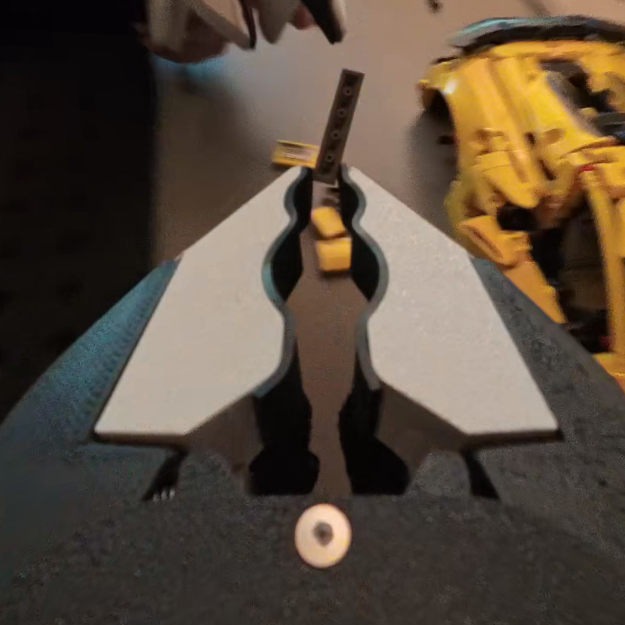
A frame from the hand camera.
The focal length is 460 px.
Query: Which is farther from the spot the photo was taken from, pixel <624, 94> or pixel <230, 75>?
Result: Pixel <230, 75> sits farther back.
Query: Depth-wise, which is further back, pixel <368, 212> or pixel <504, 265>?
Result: Looks like pixel <504, 265>.
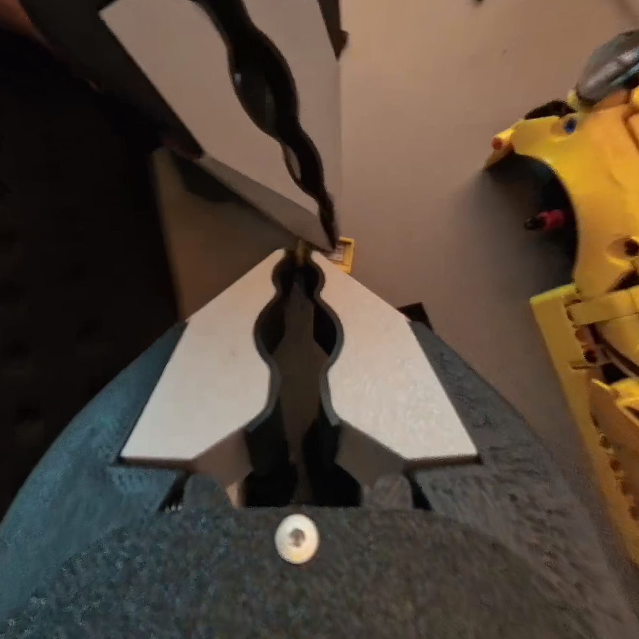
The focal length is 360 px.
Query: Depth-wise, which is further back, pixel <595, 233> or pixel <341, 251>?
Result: Looks like pixel <341, 251>.
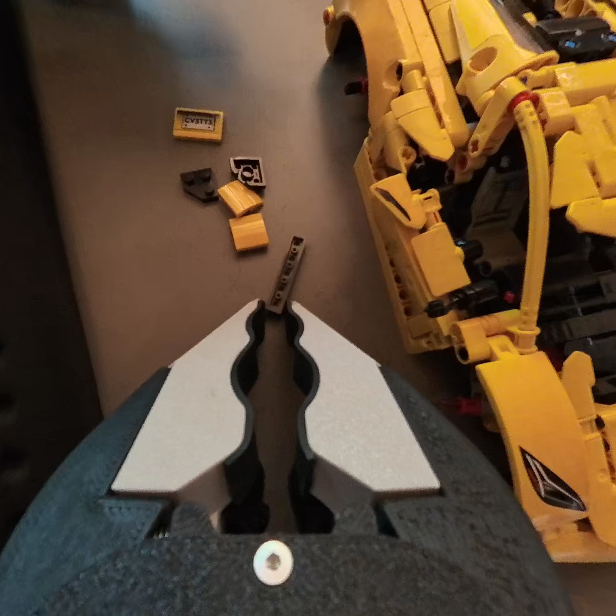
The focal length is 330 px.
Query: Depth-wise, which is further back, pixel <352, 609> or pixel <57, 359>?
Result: Looks like pixel <57, 359>.
